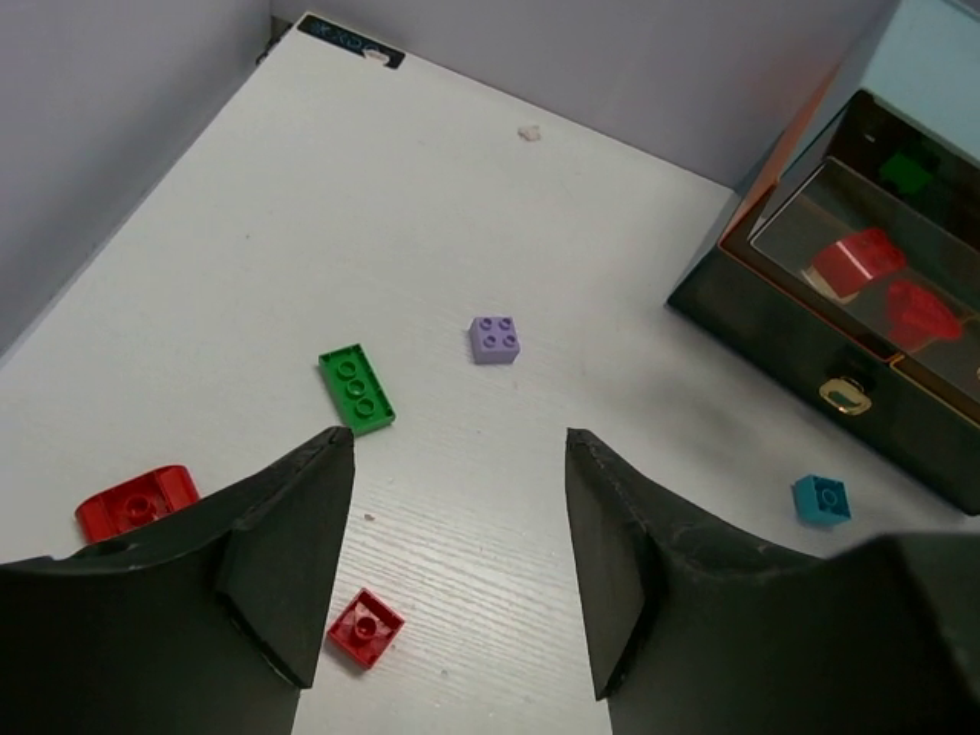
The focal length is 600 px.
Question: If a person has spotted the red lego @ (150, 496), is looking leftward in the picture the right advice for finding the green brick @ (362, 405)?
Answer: no

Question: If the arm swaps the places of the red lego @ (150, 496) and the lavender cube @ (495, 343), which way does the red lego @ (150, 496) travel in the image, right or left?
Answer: right

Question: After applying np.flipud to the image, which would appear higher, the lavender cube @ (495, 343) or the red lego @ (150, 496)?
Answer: the red lego

